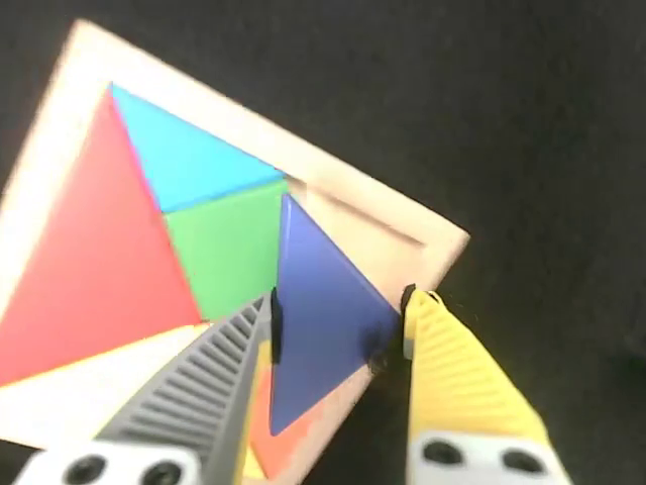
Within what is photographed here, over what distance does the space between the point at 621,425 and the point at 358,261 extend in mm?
140

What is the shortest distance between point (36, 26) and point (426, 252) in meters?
0.123

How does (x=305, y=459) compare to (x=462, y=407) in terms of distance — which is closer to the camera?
(x=462, y=407)

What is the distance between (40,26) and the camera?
0.368ft

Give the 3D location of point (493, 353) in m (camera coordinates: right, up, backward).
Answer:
(0.065, -0.042, -0.167)

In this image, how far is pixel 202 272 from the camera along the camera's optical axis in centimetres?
13.7

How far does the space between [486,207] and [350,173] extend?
4.7 centimetres

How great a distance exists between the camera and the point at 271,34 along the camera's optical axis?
12.2 centimetres

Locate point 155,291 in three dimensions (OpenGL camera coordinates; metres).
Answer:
(-0.046, -0.016, -0.137)

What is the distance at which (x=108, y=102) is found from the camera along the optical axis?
11.9 centimetres

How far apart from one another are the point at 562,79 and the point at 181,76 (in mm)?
110

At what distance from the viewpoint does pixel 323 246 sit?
123mm

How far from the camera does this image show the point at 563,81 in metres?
0.137

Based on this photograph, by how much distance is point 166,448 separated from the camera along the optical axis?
7.5 centimetres

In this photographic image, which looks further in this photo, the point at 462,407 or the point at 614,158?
the point at 614,158

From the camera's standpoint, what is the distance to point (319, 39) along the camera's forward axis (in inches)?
4.88

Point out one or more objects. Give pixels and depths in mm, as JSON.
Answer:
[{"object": "square wooden tray", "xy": [428, 236], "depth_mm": 145}, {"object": "green square", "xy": [227, 248], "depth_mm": 136}, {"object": "yellow triangle", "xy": [70, 400], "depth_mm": 144}, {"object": "light blue triangle", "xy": [186, 158], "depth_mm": 126}, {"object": "red triangle", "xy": [90, 268], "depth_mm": 131}]

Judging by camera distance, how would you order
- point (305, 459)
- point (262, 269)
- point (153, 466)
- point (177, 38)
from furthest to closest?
point (305, 459) > point (262, 269) > point (177, 38) > point (153, 466)
